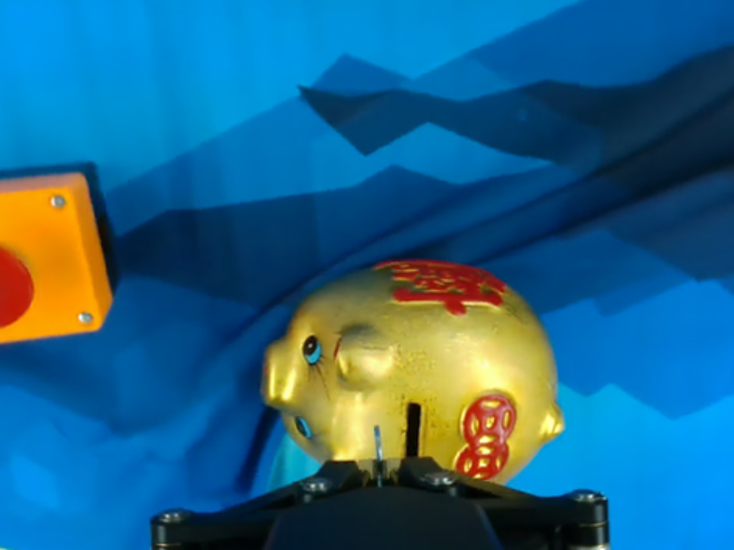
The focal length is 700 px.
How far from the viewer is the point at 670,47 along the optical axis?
41.6 cm

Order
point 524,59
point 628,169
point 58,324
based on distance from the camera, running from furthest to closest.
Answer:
1. point 628,169
2. point 524,59
3. point 58,324

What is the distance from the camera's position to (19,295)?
0.325m

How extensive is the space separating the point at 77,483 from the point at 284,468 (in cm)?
13.1

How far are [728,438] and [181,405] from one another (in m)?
0.401

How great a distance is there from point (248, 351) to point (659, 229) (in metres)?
0.276

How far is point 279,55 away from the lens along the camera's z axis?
38.4cm

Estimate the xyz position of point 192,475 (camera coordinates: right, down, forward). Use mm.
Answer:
(-114, 132, 465)

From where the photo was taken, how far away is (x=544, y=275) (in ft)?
1.494

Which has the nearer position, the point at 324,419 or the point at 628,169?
the point at 324,419

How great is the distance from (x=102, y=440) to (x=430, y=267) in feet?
0.779

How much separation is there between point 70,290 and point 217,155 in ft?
0.356

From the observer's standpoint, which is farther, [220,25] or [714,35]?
[714,35]

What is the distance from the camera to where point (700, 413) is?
1.688 ft

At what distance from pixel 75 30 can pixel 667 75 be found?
333 millimetres

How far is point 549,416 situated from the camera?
36.5cm

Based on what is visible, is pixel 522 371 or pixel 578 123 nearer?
pixel 522 371

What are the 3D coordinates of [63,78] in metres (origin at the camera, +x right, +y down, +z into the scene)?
(-0.157, -0.101, 0.372)

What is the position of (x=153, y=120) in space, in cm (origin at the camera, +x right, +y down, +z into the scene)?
(-11.5, -8.3, 38.6)

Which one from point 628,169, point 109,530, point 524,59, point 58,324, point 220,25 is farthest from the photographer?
point 109,530

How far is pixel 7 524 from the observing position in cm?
45.9

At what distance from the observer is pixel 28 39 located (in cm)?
36.3

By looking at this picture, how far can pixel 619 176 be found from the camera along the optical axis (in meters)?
0.440
